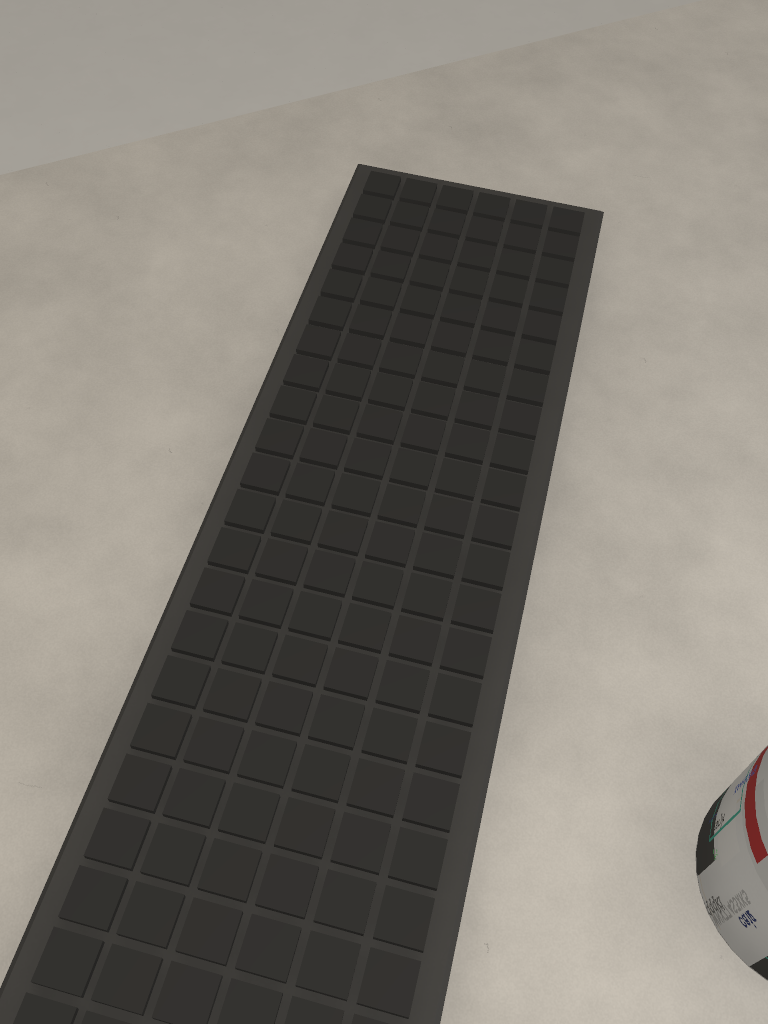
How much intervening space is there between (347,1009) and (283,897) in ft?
0.123

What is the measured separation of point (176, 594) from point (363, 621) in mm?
71

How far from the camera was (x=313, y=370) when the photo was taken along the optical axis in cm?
44.1

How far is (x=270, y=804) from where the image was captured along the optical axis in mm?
333

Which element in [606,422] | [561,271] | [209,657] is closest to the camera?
[209,657]

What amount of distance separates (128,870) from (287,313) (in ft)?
0.874

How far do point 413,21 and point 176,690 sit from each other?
1792mm

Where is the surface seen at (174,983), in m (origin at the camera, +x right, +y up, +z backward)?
(-0.062, -0.140, -0.301)

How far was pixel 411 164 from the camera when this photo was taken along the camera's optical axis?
55.1 centimetres

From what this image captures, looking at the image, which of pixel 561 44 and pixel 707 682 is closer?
pixel 707 682

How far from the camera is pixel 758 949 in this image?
1.018 ft

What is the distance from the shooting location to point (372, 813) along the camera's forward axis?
1.100ft

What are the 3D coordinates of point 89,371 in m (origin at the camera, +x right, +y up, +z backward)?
(-0.133, 0.064, -0.458)

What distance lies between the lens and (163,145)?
552 millimetres

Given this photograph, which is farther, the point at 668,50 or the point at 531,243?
the point at 668,50

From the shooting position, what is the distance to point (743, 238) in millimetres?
527

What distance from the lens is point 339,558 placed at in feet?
1.271

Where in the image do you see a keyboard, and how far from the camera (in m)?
(332, 643), 0.370 m
